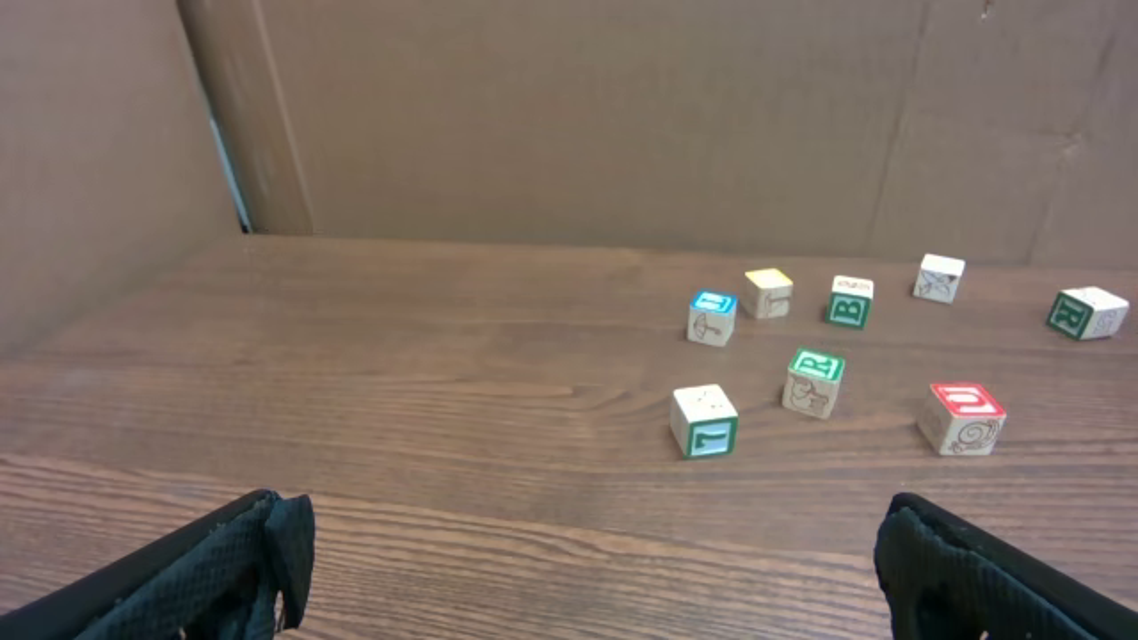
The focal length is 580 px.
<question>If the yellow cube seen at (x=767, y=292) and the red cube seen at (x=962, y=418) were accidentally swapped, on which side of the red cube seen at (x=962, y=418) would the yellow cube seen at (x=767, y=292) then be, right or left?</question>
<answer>right</answer>
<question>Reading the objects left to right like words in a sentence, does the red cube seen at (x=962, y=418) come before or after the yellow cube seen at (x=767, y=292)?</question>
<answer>after</answer>
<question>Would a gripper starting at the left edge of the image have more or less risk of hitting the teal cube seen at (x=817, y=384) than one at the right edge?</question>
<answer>less</answer>
